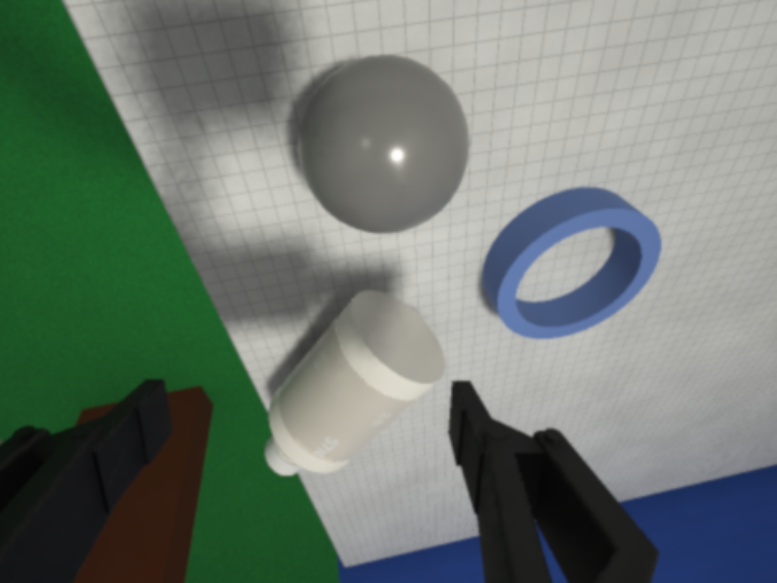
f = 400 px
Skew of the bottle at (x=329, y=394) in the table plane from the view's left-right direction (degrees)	53°
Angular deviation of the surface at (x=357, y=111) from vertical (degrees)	40°
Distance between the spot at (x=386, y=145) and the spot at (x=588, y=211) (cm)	13.4 cm
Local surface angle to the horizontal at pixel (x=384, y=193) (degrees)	9°
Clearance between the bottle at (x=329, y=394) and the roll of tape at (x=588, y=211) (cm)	4.0 cm
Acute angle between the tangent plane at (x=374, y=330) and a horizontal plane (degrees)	90°
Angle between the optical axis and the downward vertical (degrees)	43°
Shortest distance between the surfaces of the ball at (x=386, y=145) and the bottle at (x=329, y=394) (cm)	5.8 cm
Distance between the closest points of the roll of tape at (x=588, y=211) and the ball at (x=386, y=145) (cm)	6.9 cm
